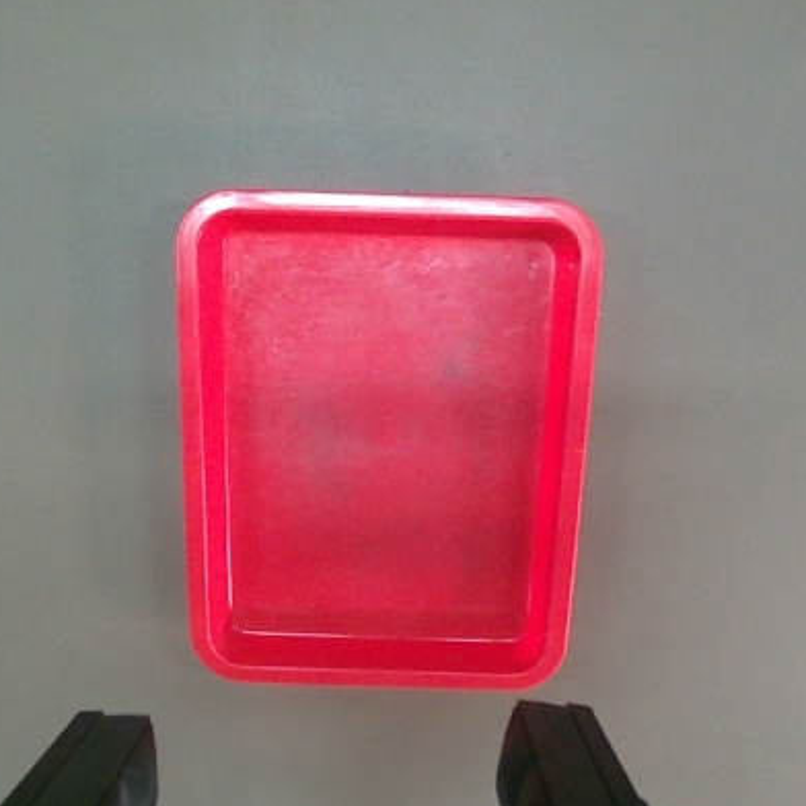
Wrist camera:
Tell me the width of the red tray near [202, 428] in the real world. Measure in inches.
10 in, roughly.
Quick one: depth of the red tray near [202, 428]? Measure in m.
Looks like 0.53 m.
